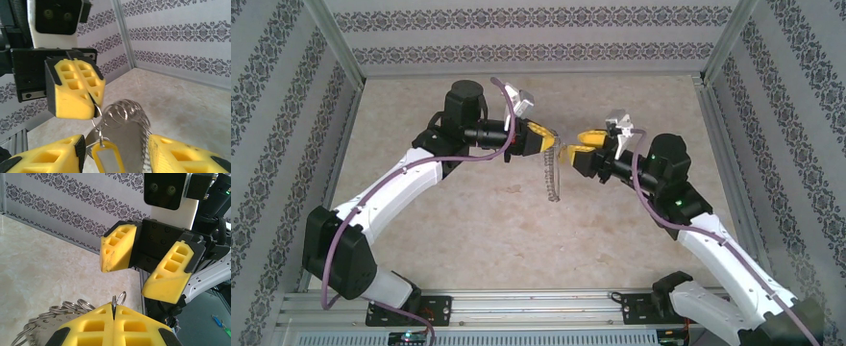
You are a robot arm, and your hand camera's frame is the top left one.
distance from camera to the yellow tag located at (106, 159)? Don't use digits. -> Twelve centimetres
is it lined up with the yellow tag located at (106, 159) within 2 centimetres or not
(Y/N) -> N
